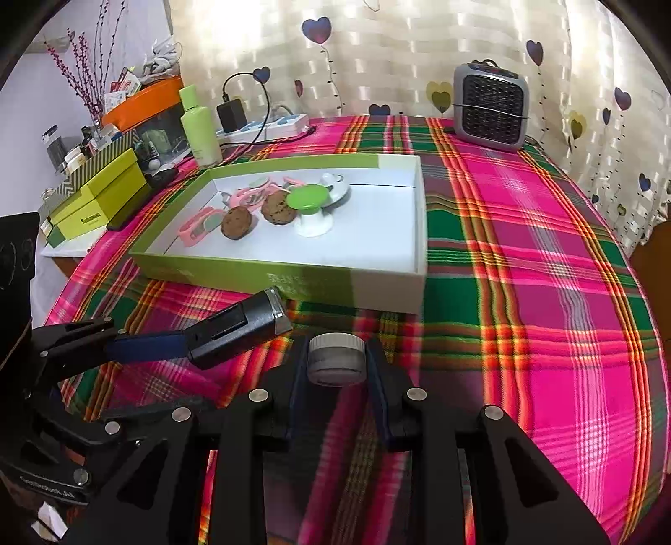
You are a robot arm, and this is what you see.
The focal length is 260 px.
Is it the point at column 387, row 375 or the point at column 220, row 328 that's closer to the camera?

The point at column 387, row 375.

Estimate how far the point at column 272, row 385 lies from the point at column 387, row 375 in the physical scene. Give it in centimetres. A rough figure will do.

Approx. 4 cm.

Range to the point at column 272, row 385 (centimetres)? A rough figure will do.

Approx. 8 cm.

